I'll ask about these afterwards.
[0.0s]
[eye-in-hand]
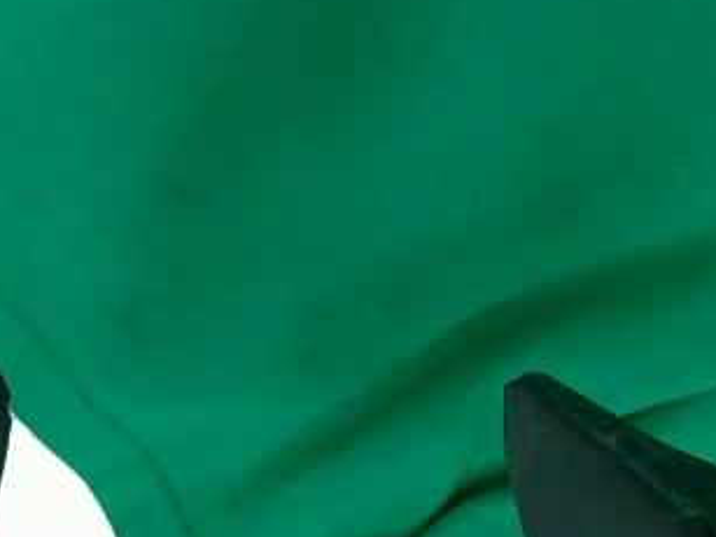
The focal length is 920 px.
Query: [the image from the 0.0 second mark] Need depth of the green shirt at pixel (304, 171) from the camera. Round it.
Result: 7 inches
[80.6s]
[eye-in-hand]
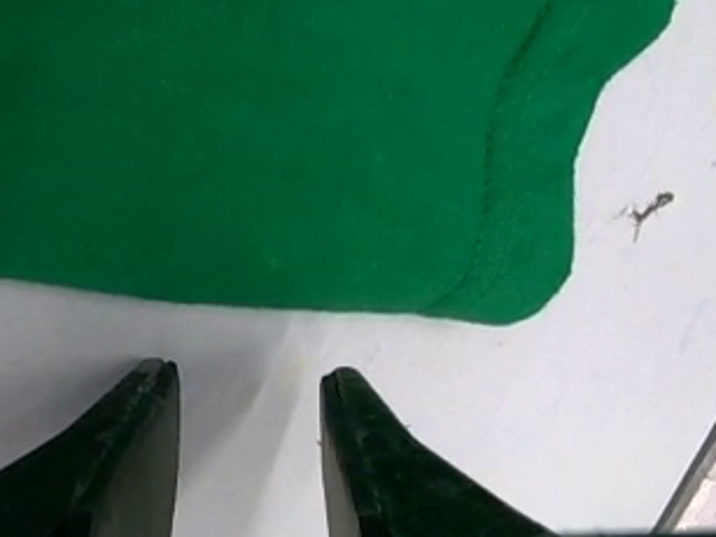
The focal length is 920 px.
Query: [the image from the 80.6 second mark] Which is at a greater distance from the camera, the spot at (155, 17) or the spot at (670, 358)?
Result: the spot at (670, 358)
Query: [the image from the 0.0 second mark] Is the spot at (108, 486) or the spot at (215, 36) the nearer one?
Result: the spot at (215, 36)
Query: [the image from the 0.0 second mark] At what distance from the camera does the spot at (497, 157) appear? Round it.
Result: 7 inches
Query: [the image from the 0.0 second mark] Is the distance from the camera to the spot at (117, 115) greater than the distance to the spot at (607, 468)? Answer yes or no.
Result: yes
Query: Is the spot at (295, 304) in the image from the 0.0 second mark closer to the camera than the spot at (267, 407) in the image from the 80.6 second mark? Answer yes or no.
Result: no
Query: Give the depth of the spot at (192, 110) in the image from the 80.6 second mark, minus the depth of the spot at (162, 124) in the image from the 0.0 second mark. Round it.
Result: -2 inches
